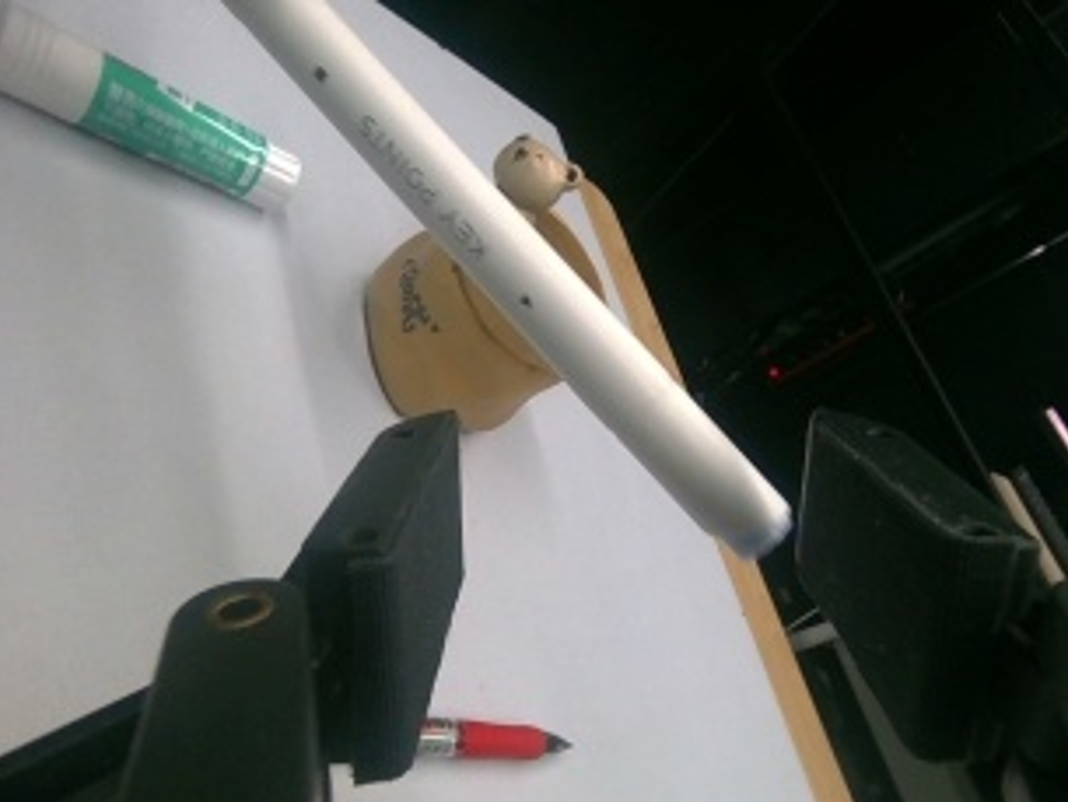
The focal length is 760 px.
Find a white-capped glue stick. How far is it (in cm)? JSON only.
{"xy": [43, 68], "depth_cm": 22.7}
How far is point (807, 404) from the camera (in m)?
2.068
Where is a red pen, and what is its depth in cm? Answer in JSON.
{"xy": [453, 737], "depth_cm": 23.8}
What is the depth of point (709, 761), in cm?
35.6
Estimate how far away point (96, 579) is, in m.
0.189
